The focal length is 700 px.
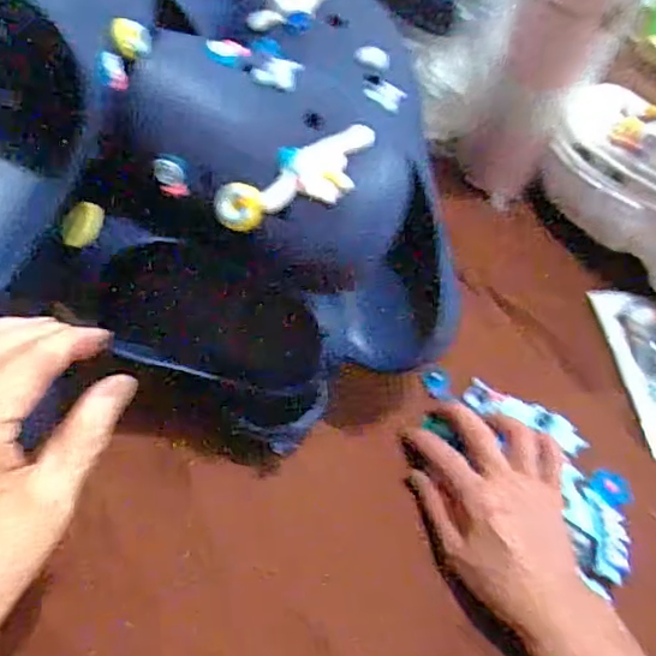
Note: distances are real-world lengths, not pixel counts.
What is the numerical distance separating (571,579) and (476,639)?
0.07m

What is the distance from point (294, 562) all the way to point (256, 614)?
39 mm

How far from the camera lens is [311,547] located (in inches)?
18.56

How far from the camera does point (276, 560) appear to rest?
46.6cm

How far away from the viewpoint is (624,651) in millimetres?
418

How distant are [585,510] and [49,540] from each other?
36.4 cm

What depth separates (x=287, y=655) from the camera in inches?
17.48

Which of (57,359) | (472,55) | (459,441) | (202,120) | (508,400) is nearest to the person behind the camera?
(57,359)

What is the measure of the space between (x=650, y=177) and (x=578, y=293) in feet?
0.35

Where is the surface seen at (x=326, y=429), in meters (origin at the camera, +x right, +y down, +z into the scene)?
(-0.002, 0.071, 0.504)

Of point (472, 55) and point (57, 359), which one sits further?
point (472, 55)

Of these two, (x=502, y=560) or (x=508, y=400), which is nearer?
(x=502, y=560)

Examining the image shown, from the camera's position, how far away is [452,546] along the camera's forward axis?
0.46m

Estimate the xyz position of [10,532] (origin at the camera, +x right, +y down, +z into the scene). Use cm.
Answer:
(-11.2, 7.2, 24.5)

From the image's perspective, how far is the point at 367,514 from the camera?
47.9 cm

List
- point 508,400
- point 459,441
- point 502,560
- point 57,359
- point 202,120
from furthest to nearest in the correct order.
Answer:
point 508,400 → point 459,441 → point 502,560 → point 202,120 → point 57,359

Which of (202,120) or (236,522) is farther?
(236,522)

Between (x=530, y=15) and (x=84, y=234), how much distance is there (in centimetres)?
37.9

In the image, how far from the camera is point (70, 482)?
26.6cm

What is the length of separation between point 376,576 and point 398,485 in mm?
59

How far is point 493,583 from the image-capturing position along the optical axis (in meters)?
0.44

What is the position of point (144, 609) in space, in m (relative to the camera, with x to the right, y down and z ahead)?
(-0.113, 0.173, 0.439)

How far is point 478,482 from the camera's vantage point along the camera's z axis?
464mm
